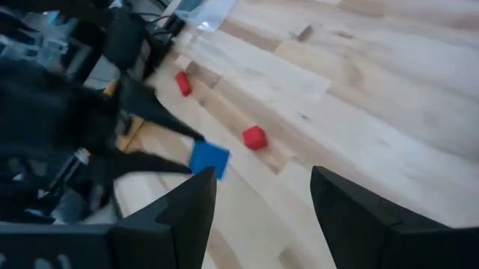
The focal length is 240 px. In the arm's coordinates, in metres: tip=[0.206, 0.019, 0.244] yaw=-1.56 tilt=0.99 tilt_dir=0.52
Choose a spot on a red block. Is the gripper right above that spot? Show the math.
Red block: at (255, 140)
Where the gripper would land: (376, 227)
Offset right in the picture ~ -0.144 m
Offset up in the picture ~ 0.142 m
Picture right, in the arm's axes = (cos(yaw), sin(yaw)) = (cos(-1.56), sin(-1.56)) = (0.011, -1.000)
Picture up, in the arm's axes = (-sin(yaw), cos(yaw)) = (1.000, 0.011)
Move = offset right * picture right + offset up * picture up = -0.144 * (0.011, -1.000) + 0.142 * (1.000, 0.011) = (0.140, 0.146) m
New position = tip + move = (0.206, 0.019) + (0.140, 0.146) = (0.346, 0.165) m
Distance to move = sqrt(0.140**2 + 0.146**2) = 0.202 m
Lined up (within 0.02 m)? 0.202 >= 0.02, so no
